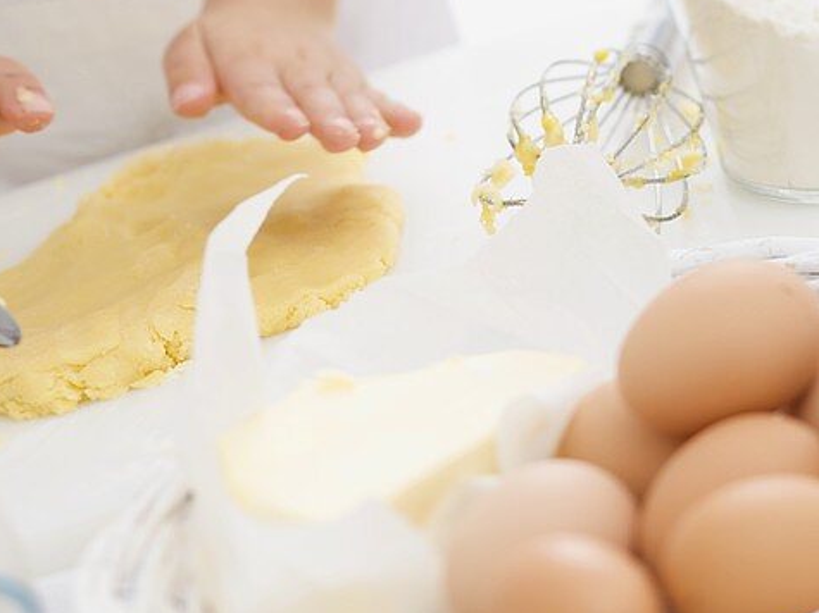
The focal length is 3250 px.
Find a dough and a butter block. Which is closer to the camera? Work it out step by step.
Dough: pixel (156, 267), depth ≈ 118.8 cm
Butter block: pixel (381, 438), depth ≈ 89.5 cm
Compare the depths: 89.5 < 118.8
Closer: butter block
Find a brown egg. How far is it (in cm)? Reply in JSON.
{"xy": [531, 519], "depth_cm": 84.3}
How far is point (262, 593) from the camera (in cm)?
84.7
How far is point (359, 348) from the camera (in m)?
0.983
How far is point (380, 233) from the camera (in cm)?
116.0
